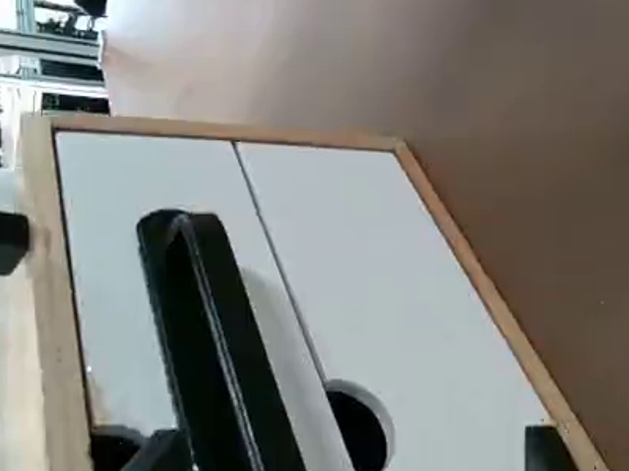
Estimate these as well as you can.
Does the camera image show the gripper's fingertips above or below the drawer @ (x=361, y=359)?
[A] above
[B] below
[B]
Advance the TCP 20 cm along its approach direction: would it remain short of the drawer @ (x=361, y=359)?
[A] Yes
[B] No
[B]
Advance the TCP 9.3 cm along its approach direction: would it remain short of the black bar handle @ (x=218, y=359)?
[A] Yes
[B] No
[B]
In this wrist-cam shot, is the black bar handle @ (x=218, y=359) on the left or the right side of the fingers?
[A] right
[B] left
[B]
